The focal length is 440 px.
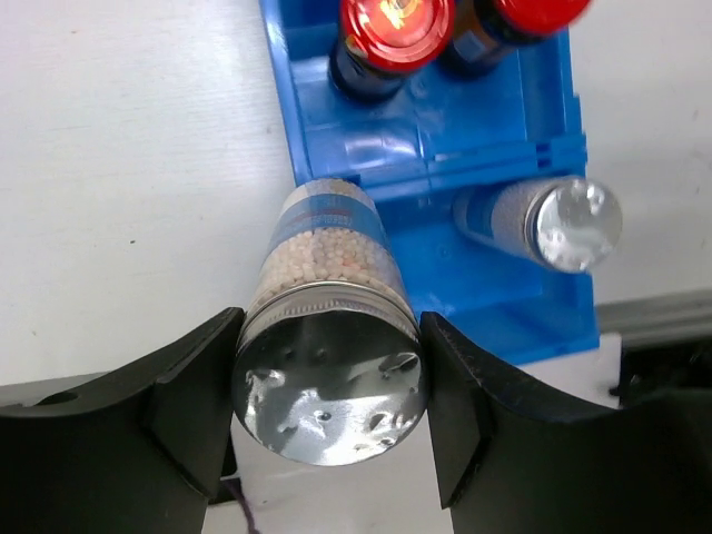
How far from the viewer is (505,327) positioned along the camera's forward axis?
0.38m

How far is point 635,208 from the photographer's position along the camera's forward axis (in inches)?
17.00

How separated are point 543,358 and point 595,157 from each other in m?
0.22

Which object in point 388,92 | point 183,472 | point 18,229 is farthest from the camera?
point 18,229

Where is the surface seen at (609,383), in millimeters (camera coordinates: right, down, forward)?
(279, 120, 462)

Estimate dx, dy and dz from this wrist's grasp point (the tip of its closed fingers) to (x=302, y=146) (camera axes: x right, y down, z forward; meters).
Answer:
(-0.024, -0.098, 0.135)

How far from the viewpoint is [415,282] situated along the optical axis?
42.1 cm

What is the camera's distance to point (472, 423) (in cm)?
8.4

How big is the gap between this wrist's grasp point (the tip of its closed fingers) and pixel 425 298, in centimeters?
28.7

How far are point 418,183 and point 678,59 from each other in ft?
1.05

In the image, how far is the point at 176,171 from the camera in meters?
0.38

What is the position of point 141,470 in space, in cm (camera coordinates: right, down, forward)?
(-3.6, 3.5, 7.5)

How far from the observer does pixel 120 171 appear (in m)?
0.38

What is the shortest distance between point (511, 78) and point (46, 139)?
410 millimetres

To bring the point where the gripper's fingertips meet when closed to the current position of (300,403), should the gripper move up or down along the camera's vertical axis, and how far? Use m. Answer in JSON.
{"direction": "down", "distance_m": 0.019}

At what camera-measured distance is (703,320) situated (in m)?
0.47

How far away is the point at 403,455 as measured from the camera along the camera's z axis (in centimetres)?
45.7

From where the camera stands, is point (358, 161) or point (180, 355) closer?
point (180, 355)

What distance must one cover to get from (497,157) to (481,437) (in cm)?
25.4

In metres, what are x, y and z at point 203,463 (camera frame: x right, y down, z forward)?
(-0.035, 0.047, 0.106)

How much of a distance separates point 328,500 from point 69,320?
0.31m

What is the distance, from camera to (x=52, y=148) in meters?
0.37

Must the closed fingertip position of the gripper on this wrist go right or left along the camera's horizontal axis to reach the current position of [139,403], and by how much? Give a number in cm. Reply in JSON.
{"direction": "left", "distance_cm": 3.1}

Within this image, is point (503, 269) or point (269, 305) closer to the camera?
point (269, 305)

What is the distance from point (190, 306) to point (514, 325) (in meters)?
0.29

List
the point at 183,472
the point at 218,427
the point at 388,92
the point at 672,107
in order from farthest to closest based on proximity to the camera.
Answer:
1. the point at 672,107
2. the point at 388,92
3. the point at 218,427
4. the point at 183,472

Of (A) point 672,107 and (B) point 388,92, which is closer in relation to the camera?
(B) point 388,92
